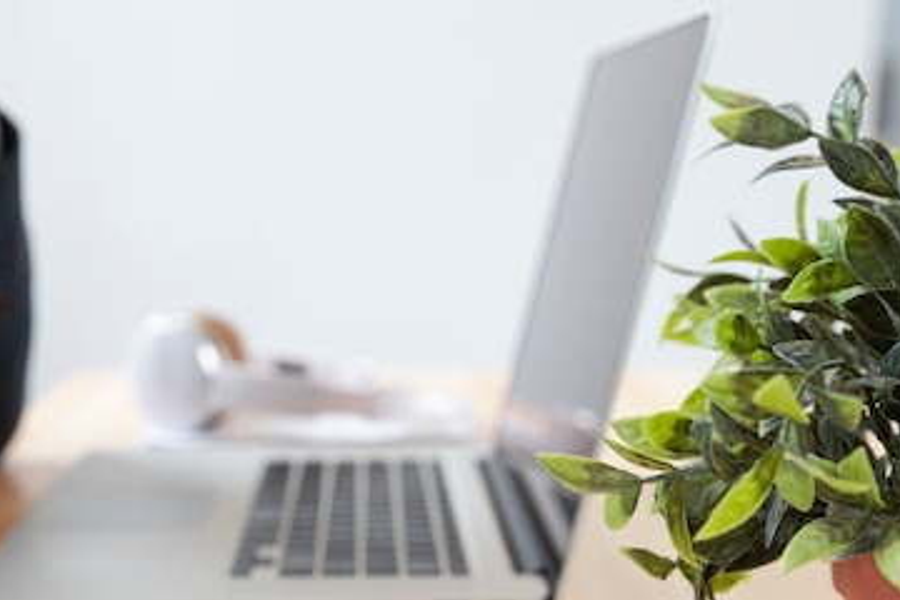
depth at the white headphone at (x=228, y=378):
1.44 m.
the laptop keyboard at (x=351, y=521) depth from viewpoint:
1.10 m.
